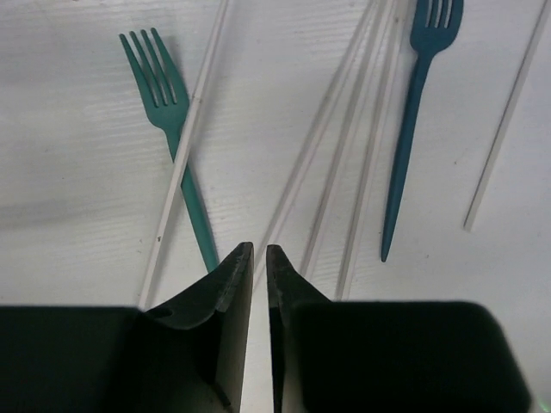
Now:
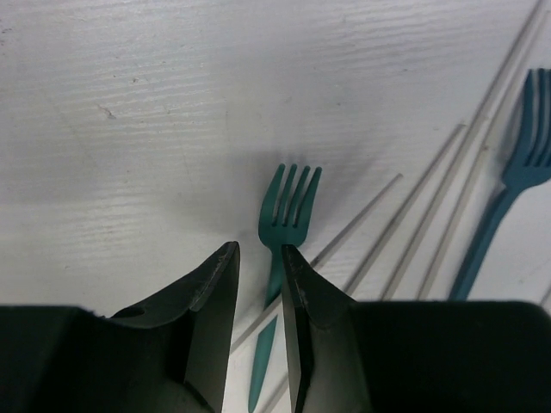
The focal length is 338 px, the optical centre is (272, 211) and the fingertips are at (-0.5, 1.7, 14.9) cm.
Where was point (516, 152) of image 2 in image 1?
[417, 14]
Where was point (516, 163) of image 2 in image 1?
[419, 23]
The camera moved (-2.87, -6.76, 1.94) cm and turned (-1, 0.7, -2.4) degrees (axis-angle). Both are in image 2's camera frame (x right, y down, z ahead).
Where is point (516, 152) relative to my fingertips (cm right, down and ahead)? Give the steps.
Same point in image 1: (417, 14)
Lens distortion: small
Without the rotation = (417, 14) rotated by (1, -0.7, 2.4) degrees = (422, 13)
Shift in y = 13 − 152 = -139 px
Pixels from centre = 13 − 211 = -198 px
Depth = (focal length × move down − pixels from centre × move ahead) / shift = (338 × (-6.76) − (-198) × 1.94) / (-139) = (-2284.88 − (-384.12)) / (-139) = -1900.76 / (-139) = 13.7 cm
Right of the camera ≈ 10.1 cm
Down from the camera ≈ -2.4 cm
Offset = (right, down, depth) − fingertips = (10.1, -2.4, 13.7) − (-0.5, 1.7, 14.9) = (10.6, -4.1, -1.2) cm
Would closing now pinch that exact spot? no
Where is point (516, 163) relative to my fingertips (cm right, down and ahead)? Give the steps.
Same point in image 1: (419, 23)
Lens distortion: small
Without the rotation = (419, 23) rotated by (1, -0.7, 2.4) degrees = (423, 23)
Shift in y = 23 − 163 = -140 px
Pixels from centre = 23 − 211 = -188 px
Depth = (focal length × move down − pixels from centre × move ahead) / shift = (338 × (-6.76) − (-188) × 1.94) / (-140) = (-2284.88 − (-364.72)) / (-140) = -1920.16 / (-140) = 13.7 cm
Right of the camera ≈ 10.1 cm
Down from the camera ≈ -2.0 cm
Offset = (right, down, depth) − fingertips = (10.1, -2.0, 13.7) − (-0.5, 1.7, 14.9) = (10.6, -3.7, -1.2) cm
Would closing now pinch that exact spot? no
